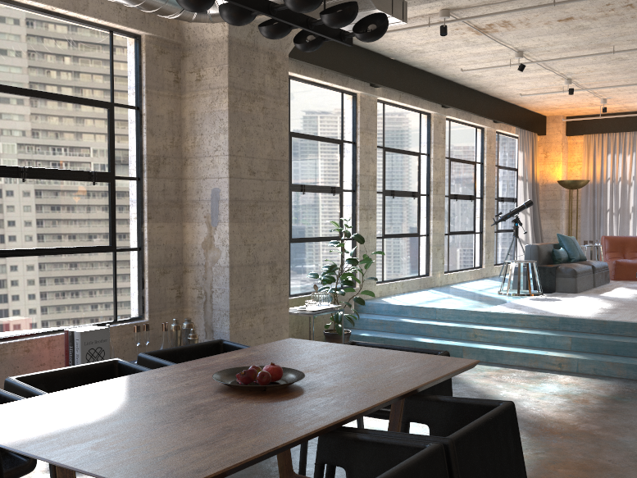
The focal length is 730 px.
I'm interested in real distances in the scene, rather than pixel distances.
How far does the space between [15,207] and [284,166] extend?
2674 millimetres

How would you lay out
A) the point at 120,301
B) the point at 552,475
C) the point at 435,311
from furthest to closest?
the point at 435,311 > the point at 120,301 > the point at 552,475

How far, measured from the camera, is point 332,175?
911 cm

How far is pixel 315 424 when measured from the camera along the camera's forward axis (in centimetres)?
275

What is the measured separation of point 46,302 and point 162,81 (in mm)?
2262

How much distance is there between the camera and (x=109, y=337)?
5.58 m

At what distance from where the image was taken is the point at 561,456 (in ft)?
15.5

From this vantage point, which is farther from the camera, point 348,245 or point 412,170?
point 412,170

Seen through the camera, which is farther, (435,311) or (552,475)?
(435,311)

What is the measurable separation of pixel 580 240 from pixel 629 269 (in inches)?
116

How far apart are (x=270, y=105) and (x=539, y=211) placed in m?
9.58

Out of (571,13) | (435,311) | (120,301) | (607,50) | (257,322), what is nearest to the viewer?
(120,301)

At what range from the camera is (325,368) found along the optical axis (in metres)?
3.78

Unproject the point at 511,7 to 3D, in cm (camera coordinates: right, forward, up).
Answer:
(195, 748, 233)

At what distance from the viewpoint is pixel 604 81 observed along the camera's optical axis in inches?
456

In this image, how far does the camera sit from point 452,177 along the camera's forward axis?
39.9ft

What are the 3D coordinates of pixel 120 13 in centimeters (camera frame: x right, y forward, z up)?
(-166, 609, 189)

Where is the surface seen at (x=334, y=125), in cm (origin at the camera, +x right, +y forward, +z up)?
(20, 914, 141)

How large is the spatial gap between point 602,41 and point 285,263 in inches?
192

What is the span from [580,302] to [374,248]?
2715 millimetres

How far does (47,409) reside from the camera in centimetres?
293

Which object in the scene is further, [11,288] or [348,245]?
[348,245]

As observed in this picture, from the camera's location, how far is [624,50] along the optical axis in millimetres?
9112
